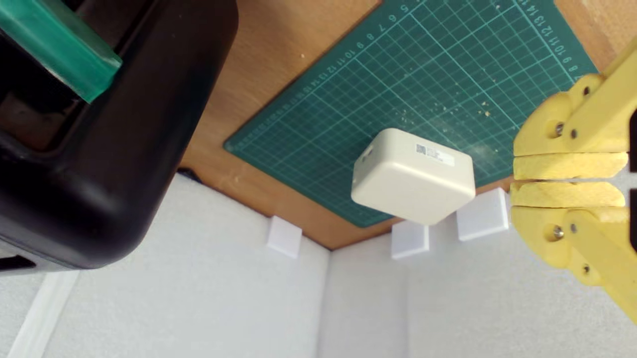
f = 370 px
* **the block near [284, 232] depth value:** 29.2 inches
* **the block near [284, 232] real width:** 2.9 inches
